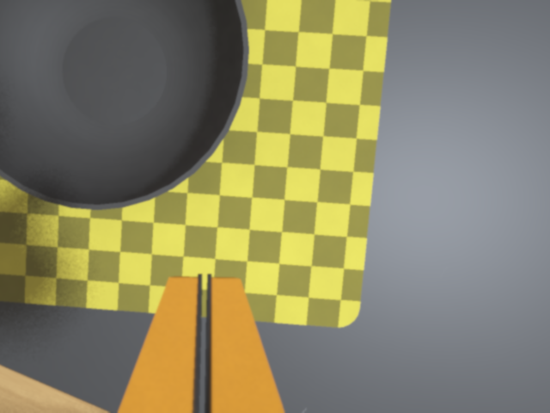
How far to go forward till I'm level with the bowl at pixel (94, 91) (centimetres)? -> Approx. 21.8 centimetres.
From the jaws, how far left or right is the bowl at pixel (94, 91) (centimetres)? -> About 7.6 centimetres left, I think.
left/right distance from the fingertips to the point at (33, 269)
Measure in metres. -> My estimate is 0.123 metres left.
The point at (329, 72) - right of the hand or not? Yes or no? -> Yes
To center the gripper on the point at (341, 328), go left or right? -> Right, as far as I can tell.
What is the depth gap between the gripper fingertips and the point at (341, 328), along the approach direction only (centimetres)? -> 14.2 centimetres more.
